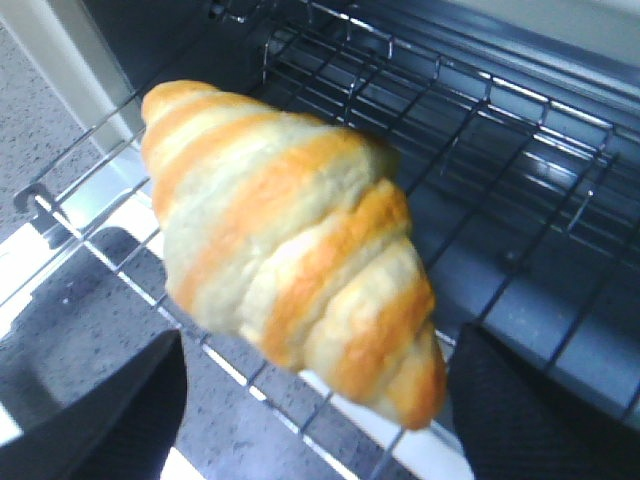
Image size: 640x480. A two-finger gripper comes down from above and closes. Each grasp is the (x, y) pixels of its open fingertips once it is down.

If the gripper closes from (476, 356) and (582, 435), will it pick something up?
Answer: No

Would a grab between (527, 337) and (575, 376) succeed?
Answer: Yes

